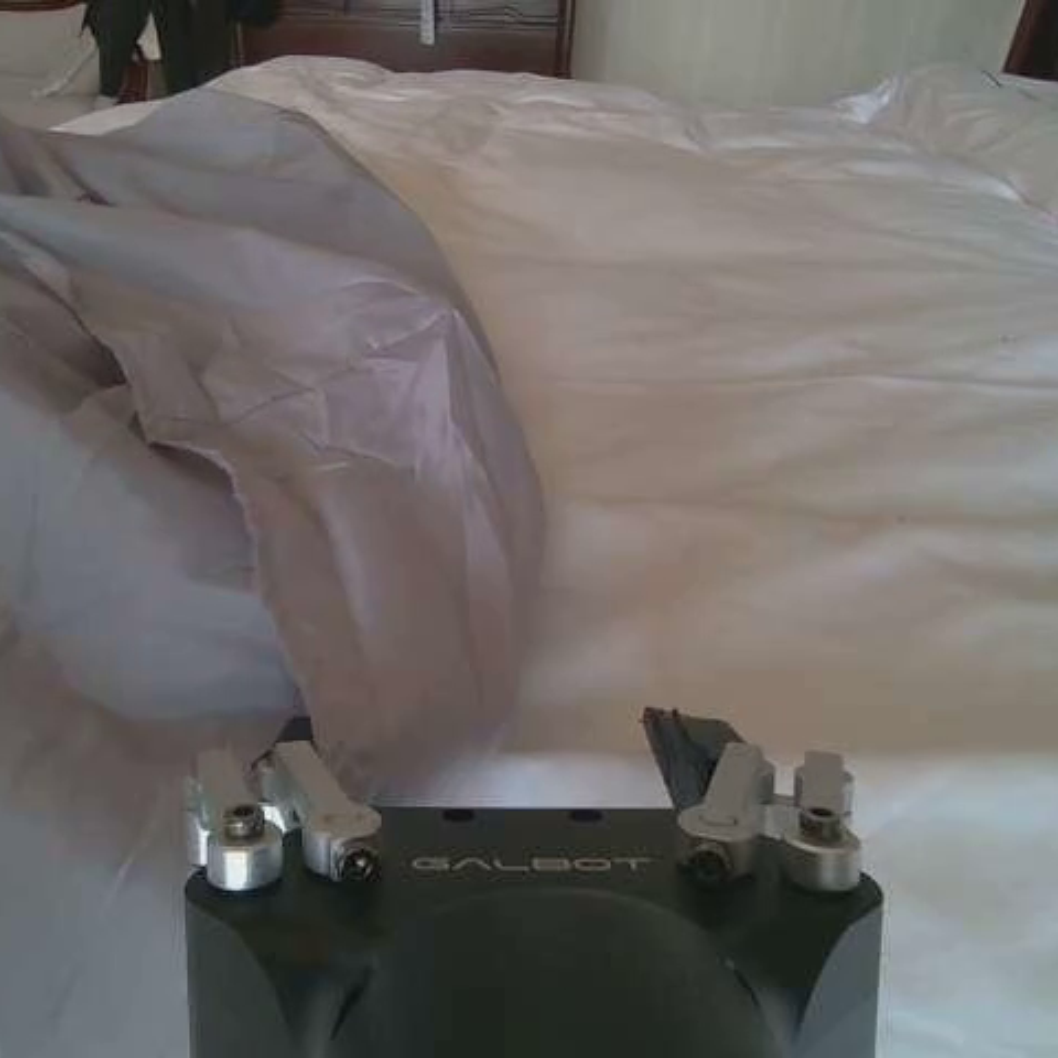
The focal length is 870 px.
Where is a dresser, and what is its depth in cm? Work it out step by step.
Location: (397, 34)
Endpoints: (236, 38), (569, 38)
Size in pixels = 569 - 236 = 333 px
Physical size ≈ 115.1 cm
Distance = focal length × physical size / size in pixels = 870 × 115.1 / 333 = 300.7 cm
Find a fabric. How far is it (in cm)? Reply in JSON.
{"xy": [148, 472], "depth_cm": 24.7}
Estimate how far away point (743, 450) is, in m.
0.371
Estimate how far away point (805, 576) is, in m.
0.298
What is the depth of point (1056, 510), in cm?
33.3
